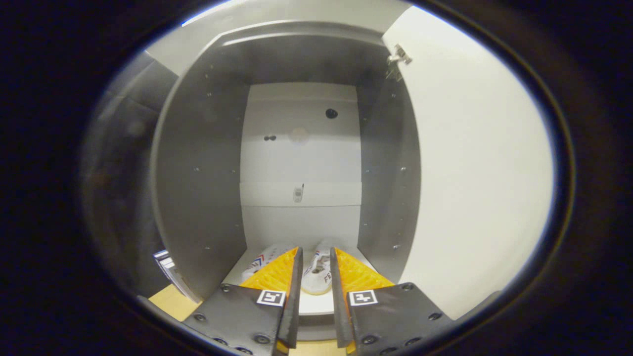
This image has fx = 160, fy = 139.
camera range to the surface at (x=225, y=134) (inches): 12.1
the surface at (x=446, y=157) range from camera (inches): 5.5
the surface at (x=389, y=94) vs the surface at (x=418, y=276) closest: surface at (x=418, y=276)
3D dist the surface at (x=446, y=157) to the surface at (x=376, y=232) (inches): 9.9
